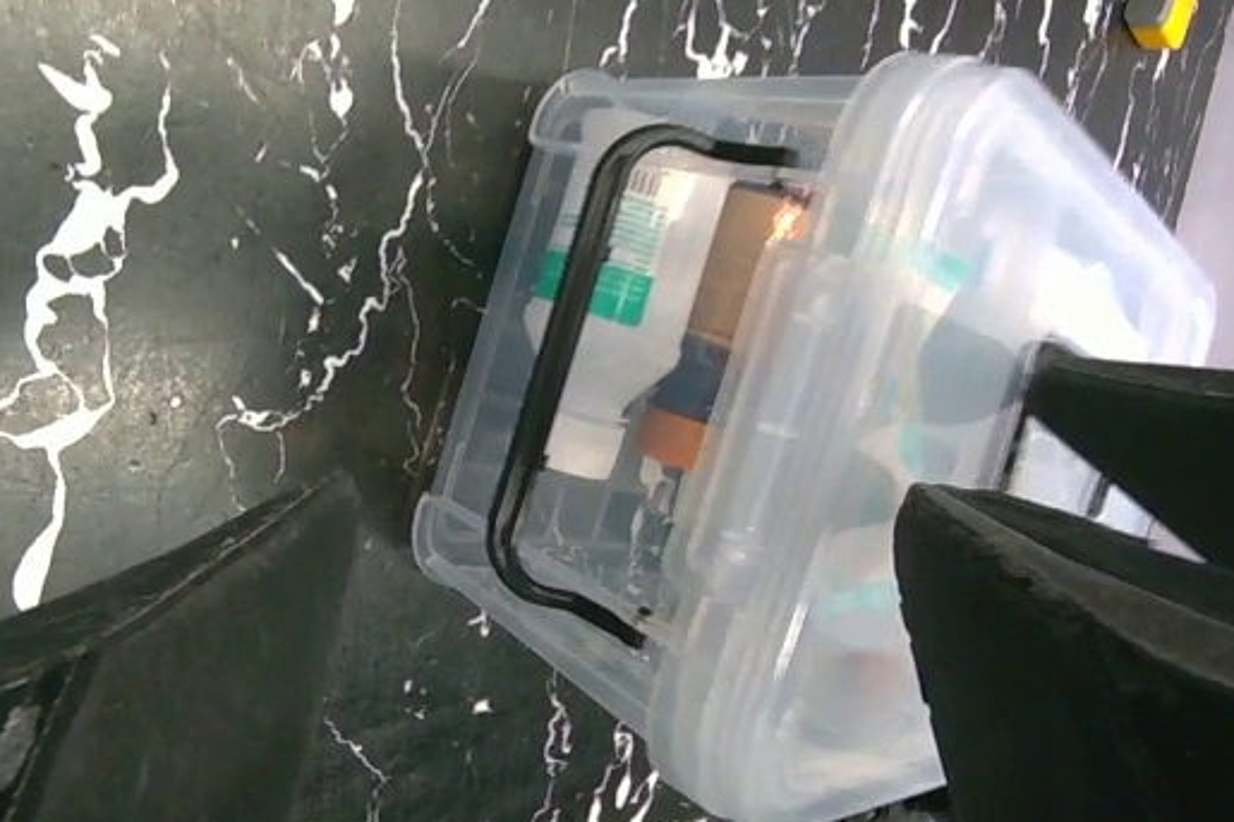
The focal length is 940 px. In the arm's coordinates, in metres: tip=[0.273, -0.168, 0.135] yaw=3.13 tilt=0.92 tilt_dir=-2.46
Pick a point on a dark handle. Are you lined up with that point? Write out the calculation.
Dark handle: at (535, 449)
Where the gripper would land if lowered vertically: (273, 340)
Gap right in the image ≈ 0.023 m
Gap up in the image ≈ -0.013 m
Image right, in the arm's axes = (cos(yaw), sin(yaw)) = (cos(3.13), sin(3.13)) = (-1.000, 0.012)
Image up, in the arm's axes = (-sin(yaw), cos(yaw)) = (-0.012, -1.000)
Move = gap right × image right + gap up × image up = 0.023 × (-1.000, 0.012) + (-0.013) × (-0.012, -1.000) = (-0.023, 0.013) m
Target = tip + move = (0.273, -0.168) + (-0.023, 0.013) = (0.250, -0.155) m
Distance to move = √((-0.023)² + 0.013²) = 0.026 m
Lined up (within 0.02 m)? 0.026 ≥ 0.02, so no
